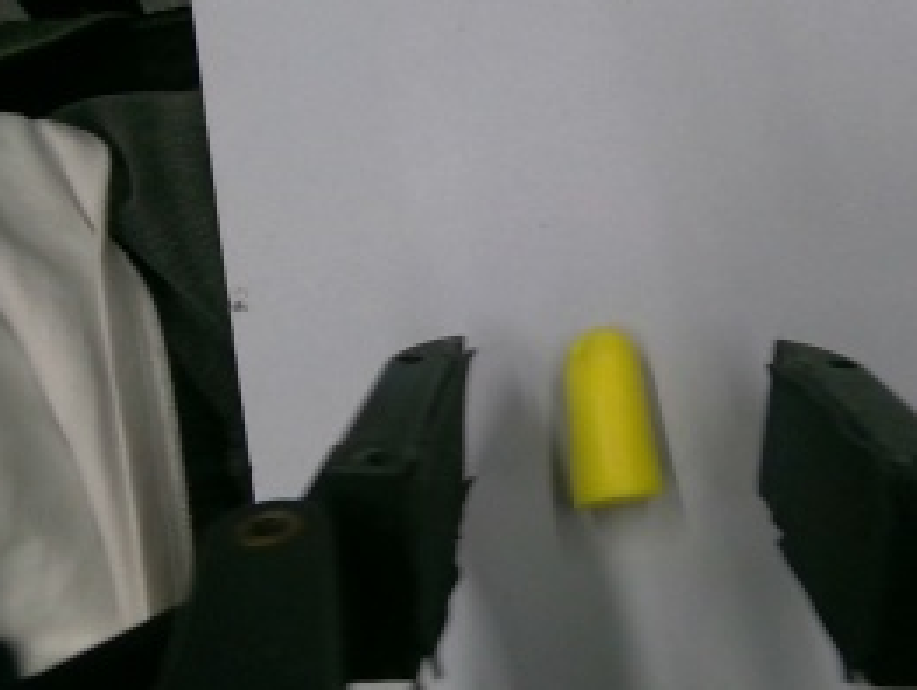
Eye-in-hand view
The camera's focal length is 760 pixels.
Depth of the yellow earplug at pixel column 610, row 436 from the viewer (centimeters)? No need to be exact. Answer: about 10 centimeters
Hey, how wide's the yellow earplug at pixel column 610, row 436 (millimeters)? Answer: about 11 millimeters
